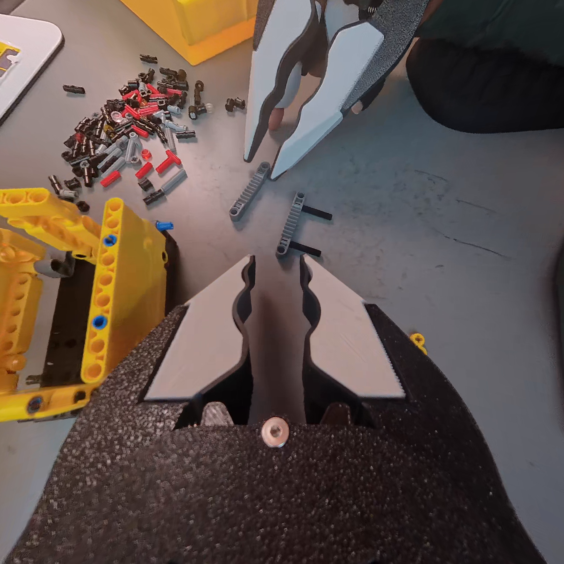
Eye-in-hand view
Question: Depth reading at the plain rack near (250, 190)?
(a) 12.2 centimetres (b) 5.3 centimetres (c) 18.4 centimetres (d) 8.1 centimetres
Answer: (c)

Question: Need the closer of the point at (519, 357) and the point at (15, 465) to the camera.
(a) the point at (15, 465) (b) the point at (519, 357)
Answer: (a)

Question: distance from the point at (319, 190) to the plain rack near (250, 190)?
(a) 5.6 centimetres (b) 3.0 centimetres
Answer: (a)

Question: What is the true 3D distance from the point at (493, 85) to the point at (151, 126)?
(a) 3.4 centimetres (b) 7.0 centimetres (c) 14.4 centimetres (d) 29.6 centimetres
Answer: (d)

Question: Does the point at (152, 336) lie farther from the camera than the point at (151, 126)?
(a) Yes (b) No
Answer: (b)

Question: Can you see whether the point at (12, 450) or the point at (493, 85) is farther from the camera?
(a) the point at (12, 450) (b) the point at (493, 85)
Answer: (b)

